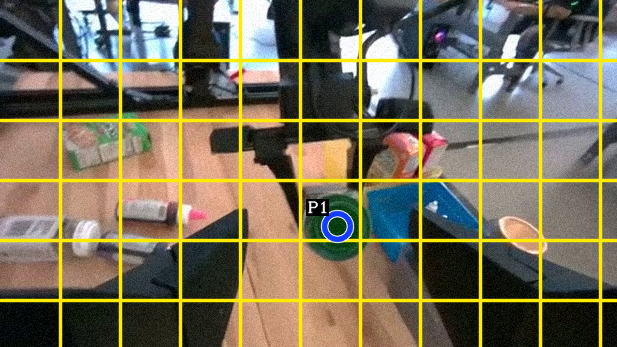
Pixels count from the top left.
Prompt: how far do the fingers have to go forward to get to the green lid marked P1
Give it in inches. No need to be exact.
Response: 3

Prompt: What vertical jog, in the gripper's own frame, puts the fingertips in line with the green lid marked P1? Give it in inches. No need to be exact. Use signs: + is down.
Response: +2

